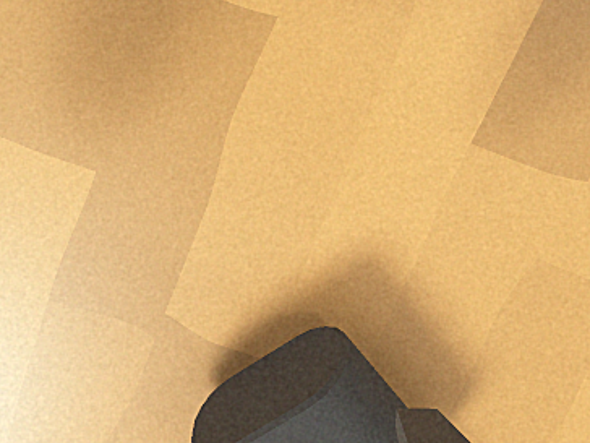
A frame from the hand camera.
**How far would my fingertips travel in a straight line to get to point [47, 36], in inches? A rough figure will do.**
about 3 inches

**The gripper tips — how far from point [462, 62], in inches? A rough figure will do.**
about 3 inches

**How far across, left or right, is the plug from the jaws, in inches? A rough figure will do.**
1 inch to the right

